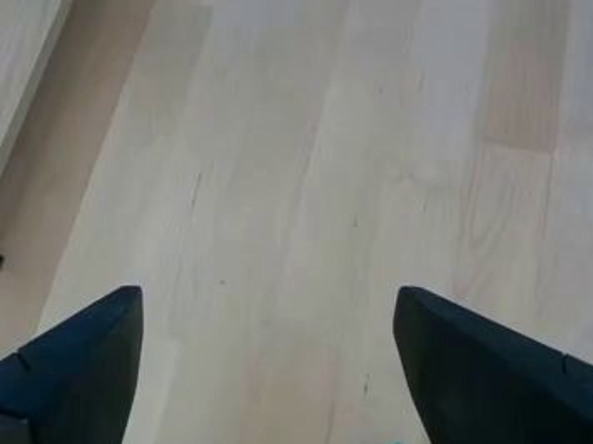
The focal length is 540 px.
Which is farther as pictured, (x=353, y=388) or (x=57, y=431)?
(x=353, y=388)

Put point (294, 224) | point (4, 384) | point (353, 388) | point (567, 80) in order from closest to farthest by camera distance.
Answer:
point (4, 384) < point (353, 388) < point (294, 224) < point (567, 80)

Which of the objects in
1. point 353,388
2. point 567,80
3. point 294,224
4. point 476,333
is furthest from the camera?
point 567,80

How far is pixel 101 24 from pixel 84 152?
106 millimetres

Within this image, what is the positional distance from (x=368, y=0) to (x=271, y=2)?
0.223 feet

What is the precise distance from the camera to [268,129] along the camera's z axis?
35.9 cm

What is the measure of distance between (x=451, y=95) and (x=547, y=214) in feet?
0.31

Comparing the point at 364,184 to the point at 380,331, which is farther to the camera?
the point at 364,184

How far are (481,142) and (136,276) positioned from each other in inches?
9.07

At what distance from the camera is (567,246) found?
332 millimetres

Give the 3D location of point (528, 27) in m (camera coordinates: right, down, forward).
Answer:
(0.150, -0.128, 0.379)

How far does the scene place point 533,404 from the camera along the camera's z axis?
0.231ft

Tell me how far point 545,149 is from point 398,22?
12.7 centimetres

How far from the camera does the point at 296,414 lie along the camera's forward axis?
0.30 metres

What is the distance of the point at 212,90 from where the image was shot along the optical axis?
14.55 inches

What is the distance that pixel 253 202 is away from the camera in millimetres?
343

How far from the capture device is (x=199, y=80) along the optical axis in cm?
37.2

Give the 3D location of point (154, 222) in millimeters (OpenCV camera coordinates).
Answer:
(-92, 1, 340)

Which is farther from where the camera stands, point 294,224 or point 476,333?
point 294,224

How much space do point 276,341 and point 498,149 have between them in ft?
0.59

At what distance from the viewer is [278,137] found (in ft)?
1.17

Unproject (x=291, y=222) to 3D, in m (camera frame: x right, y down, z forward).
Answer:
(-0.004, 0.001, 0.339)

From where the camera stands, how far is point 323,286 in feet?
1.07
